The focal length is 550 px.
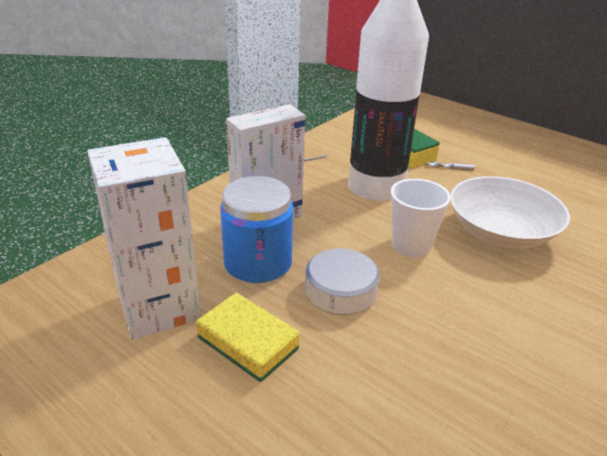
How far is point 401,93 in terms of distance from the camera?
72.2 centimetres

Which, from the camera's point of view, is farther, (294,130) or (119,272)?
(294,130)

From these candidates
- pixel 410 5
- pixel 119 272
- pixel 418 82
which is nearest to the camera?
pixel 119 272

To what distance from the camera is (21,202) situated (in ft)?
7.622

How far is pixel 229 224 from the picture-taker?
0.611 m

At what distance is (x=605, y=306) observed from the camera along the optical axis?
639 millimetres

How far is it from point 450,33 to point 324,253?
2.176 ft

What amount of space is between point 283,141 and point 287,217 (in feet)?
0.391

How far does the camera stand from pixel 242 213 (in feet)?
1.957

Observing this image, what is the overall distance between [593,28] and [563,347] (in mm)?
616

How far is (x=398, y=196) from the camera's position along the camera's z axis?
70.8cm

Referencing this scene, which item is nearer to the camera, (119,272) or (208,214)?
(119,272)

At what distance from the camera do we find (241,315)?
0.572m

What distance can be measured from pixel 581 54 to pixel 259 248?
28.06 inches

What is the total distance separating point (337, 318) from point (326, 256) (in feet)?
0.254

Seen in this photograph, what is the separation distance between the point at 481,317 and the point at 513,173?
1.210 ft

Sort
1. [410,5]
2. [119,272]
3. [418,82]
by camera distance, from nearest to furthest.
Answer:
1. [119,272]
2. [410,5]
3. [418,82]

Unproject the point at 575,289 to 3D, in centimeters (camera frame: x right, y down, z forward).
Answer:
(32.9, 7.4, 66.3)

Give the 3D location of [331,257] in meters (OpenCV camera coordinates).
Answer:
(0.033, 0.035, 0.642)

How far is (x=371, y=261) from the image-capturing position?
2.094 feet

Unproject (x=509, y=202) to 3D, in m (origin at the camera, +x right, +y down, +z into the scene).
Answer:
(0.297, -0.036, 0.788)

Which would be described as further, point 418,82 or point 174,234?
point 418,82

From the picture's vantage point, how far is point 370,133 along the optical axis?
76.1 centimetres
